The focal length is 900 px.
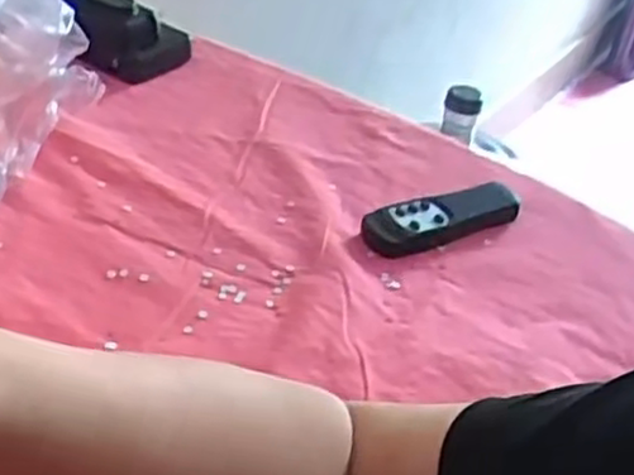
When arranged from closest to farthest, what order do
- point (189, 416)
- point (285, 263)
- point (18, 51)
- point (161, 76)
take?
point (189, 416), point (18, 51), point (285, 263), point (161, 76)

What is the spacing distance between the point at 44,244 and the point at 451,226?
0.26m

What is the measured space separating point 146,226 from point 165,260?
3.4cm

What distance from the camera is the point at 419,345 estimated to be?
501 mm

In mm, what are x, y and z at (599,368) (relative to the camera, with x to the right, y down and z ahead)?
(161, 75, 520)

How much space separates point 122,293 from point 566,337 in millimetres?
262

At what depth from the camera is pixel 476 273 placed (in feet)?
1.89

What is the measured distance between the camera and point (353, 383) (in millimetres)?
467

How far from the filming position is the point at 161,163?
0.63m

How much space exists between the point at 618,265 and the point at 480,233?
0.306ft

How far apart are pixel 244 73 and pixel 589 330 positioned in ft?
1.21

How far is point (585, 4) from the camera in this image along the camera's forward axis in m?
2.67

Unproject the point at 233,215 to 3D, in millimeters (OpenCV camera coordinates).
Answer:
(-56, -15, 599)

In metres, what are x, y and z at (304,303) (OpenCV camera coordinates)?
(-0.007, 0.038, 0.518)

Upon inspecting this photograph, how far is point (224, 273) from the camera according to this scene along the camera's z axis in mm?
543

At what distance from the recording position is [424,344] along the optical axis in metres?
0.50

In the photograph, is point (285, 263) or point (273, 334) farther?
point (285, 263)

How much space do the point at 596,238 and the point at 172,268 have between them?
29.2 cm

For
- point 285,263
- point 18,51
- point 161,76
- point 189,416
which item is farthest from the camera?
point 161,76

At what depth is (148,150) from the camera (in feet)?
2.11

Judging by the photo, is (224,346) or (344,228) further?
(344,228)

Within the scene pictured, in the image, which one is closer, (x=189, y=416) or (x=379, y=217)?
(x=189, y=416)

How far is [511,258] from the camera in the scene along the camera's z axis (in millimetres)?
597
